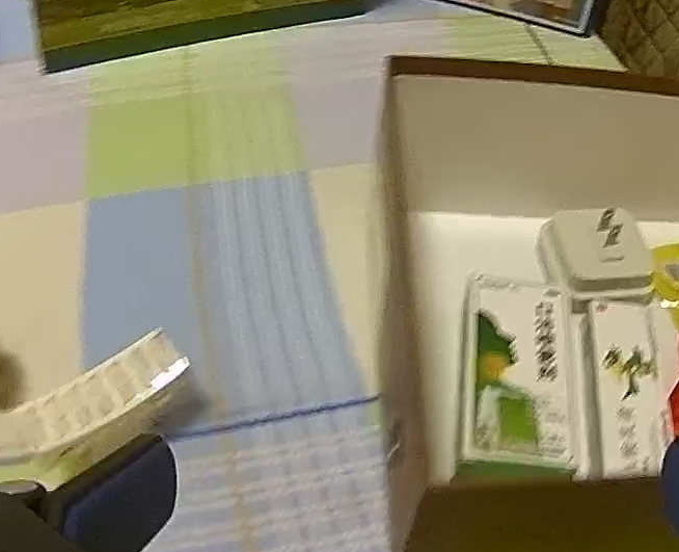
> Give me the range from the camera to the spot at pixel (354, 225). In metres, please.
0.49 m
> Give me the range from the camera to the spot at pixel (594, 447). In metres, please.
0.36 m
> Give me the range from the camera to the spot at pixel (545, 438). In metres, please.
0.36 m
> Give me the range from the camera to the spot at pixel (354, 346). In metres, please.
0.43 m
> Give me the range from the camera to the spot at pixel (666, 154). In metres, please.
0.45 m
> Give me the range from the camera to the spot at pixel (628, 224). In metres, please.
0.45 m
